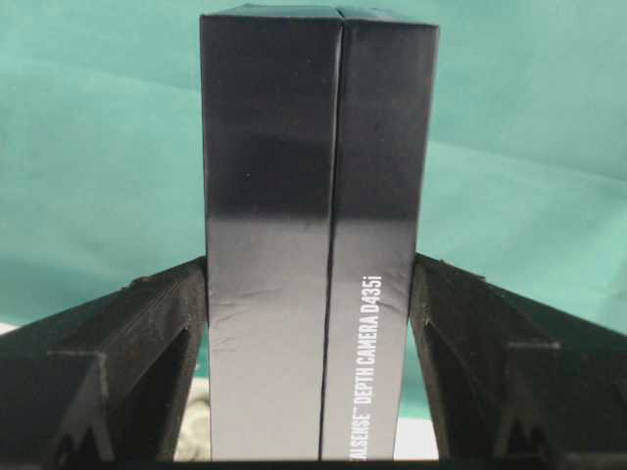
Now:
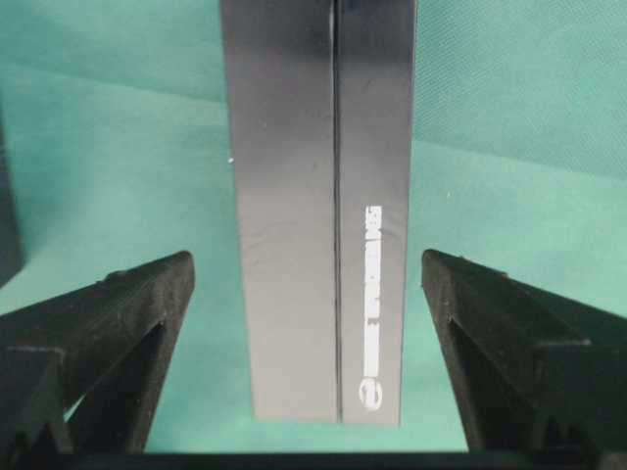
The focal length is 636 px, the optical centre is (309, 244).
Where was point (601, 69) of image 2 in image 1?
[465, 88]
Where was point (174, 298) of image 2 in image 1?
on the gripper
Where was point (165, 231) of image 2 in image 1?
hidden
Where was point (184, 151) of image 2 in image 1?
hidden
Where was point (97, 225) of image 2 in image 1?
[174, 176]
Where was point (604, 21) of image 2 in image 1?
[466, 62]
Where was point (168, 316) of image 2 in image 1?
on the gripper
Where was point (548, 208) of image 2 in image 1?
[441, 168]
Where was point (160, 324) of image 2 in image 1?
on the gripper
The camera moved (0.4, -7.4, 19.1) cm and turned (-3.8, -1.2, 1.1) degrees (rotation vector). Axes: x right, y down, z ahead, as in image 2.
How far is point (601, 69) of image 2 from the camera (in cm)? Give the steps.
Same point in image 1: (465, 88)
Lens distortion: small
Without the rotation = (465, 88) rotated by (3.8, 1.2, -1.1) degrees = (479, 38)
Disparity in x = 479 - 601 = -122 px
Pixels from centre = 479 - 309 = 170 px
Depth = (focal length × move right - pixels from centre × move ahead) / disparity = (636 × 0.4 - 170 × 19.1) / (-122) = (254.4 - 3247) / (-122) = -2992.6 / (-122) = 24.5 cm
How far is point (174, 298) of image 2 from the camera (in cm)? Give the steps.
Same point in image 1: it moves with the camera, so can't triangulate
Estimated depth ≈ 14.7 cm
